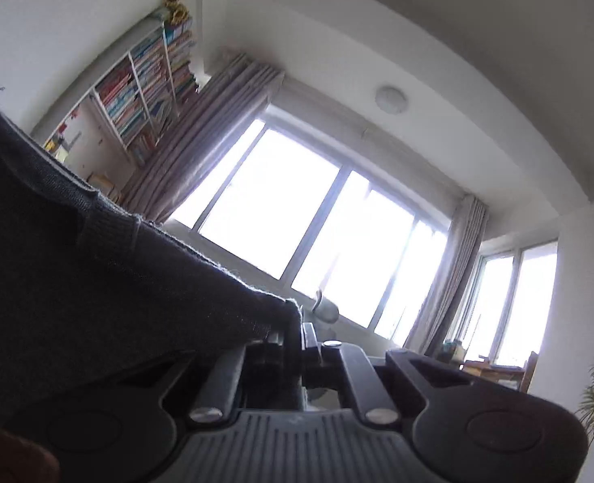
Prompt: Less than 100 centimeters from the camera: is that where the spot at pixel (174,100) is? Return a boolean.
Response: False

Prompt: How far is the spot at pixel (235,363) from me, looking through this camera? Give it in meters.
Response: The depth is 0.080 meters.

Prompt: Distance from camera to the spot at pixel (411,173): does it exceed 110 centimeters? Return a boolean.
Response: True

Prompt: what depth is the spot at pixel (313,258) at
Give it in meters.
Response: I'd say 2.187 meters.

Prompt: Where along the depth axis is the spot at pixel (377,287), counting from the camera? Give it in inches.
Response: 88.2 inches.

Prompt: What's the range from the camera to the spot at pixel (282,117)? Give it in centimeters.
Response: Roughly 234.0 centimeters.

